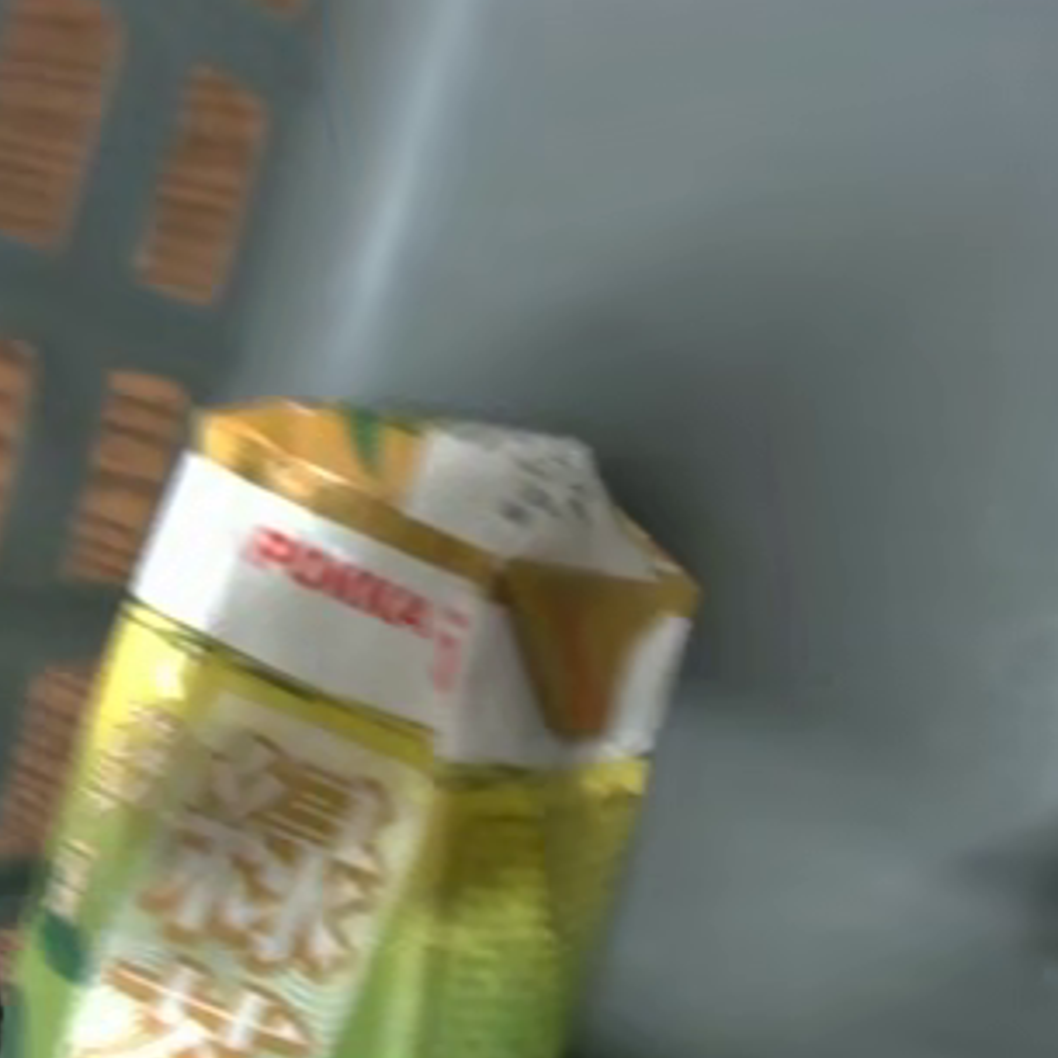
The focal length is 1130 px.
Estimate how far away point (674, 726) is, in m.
0.139
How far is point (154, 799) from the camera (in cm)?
11.8
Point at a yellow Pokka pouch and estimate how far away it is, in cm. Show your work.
Position in the image: (348, 813)
Endpoints: (74, 764), (601, 914)
Apparent size = √((601 − 74)² + (914 − 764)²) = 548 px
True size ≈ 6.0 cm
Distance = focal length × true size / apparent size = 1130 × 6.0 / 548 = 12.4 cm
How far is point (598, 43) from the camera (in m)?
0.144
